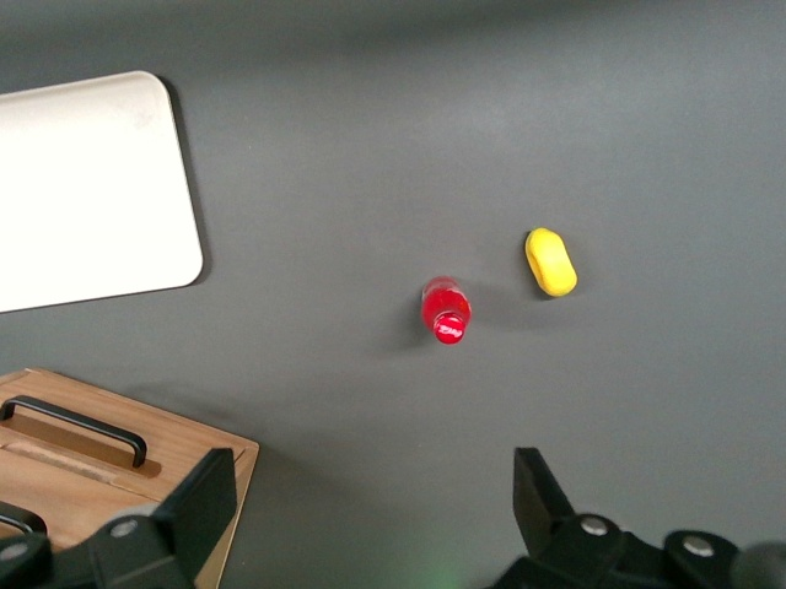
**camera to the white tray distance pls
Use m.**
0.623 m, roughly.

